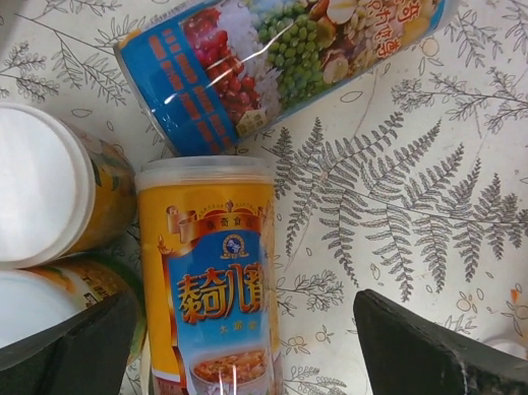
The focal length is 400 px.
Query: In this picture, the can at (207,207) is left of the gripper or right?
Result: left
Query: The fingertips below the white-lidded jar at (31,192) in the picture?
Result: yes
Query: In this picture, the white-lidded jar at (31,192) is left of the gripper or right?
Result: left
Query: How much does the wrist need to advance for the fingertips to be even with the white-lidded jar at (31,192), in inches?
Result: 1.3in
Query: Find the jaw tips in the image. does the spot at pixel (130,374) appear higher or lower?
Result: lower
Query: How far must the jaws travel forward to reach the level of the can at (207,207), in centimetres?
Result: 3.5cm
